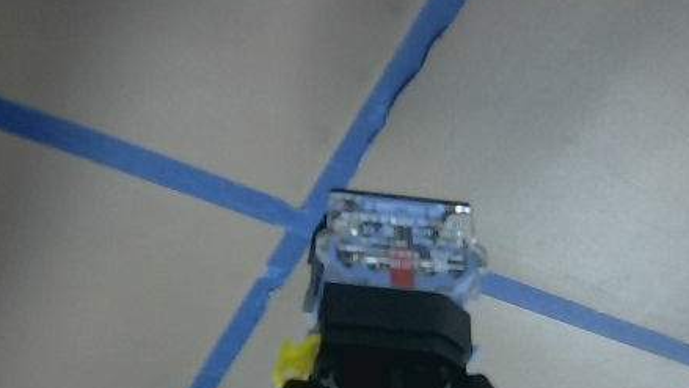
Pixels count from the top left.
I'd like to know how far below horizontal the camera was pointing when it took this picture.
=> roughly 54°
